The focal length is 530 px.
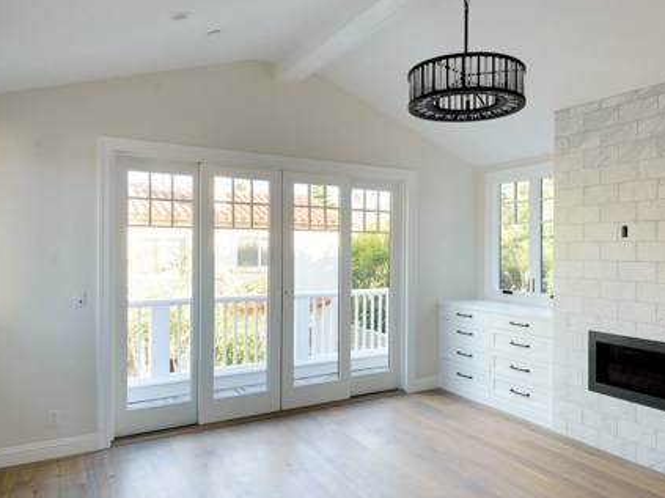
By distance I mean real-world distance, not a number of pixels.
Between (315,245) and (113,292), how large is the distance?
68.7 inches

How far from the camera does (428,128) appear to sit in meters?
5.36

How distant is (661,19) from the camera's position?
2.89 meters

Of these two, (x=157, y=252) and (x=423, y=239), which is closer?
(x=157, y=252)

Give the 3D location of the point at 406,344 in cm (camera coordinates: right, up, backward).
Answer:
(78, -100, -545)

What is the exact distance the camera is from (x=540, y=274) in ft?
16.5

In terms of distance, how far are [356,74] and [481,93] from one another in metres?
2.96

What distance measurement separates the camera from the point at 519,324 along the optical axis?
4.58m

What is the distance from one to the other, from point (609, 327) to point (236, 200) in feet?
10.4

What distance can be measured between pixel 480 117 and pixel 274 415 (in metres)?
3.33

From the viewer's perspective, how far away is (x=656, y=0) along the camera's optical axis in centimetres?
278

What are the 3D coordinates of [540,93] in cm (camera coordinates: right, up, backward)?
(163, 122, -403)

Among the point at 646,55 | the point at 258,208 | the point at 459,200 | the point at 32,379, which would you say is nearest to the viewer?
the point at 646,55

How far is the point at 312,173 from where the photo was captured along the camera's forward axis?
500cm

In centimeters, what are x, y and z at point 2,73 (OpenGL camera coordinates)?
(-197, 106, -342)

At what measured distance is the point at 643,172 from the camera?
3487 millimetres

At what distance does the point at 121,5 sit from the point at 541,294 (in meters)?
4.13

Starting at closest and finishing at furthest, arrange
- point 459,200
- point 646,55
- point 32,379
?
1. point 646,55
2. point 32,379
3. point 459,200

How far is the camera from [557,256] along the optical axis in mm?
4164

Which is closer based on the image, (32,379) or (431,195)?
(32,379)

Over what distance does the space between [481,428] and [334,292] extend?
1.82 metres

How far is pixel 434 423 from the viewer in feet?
14.7

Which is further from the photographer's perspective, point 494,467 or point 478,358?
point 478,358
